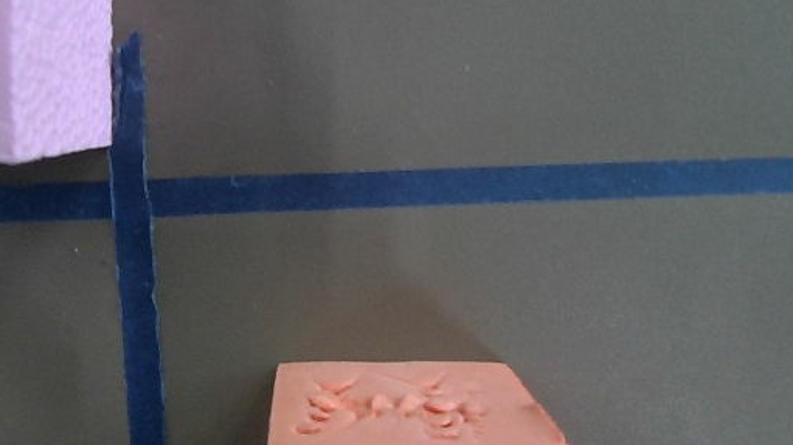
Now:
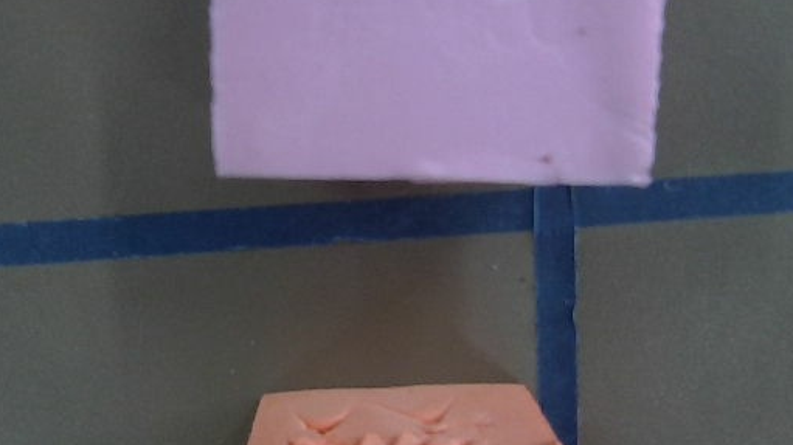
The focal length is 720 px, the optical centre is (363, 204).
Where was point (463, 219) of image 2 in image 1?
[45, 206]
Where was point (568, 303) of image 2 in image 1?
[148, 285]
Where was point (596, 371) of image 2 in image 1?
[178, 348]
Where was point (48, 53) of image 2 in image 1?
out of view
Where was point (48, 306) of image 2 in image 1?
out of view
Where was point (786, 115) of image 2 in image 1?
[338, 122]
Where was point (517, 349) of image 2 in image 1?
[103, 326]
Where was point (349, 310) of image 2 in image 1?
out of view
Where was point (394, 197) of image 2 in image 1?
out of view
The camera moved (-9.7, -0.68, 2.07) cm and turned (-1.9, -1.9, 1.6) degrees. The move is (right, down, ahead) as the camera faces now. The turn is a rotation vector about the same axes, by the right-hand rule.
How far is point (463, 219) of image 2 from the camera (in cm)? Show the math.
Match in image 1: (45, 206)
Lens distortion: small
With the camera's turn undone = (45, 206) rotated by (1.9, 1.9, -1.6) degrees = (73, 191)
Disparity in x = 73 - 463 = -390 px
Pixels from centre = 73 - 363 = -290 px
Depth = (focal length × move right - pixels from centre × move ahead) / disparity = (720 × (-9.7) - (-290) × 2.07) / (-390) = (-6984 - (-600.3)) / (-390) = -6383.7 / (-390) = 16.4 cm
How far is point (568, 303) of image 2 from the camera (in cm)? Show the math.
Match in image 1: (148, 285)
Lens distortion: small
With the camera's turn undone = (148, 285) rotated by (1.9, 1.9, -1.6) degrees = (176, 266)
Disparity in x = 176 - 568 = -392 px
Pixels from centre = 176 - 363 = -187 px
Depth = (focal length × move right - pixels from centre × move ahead) / disparity = (720 × (-9.7) - (-187) × 2.07) / (-392) = (-6984 - (-387.09)) / (-392) = -6596.91 / (-392) = 16.8 cm
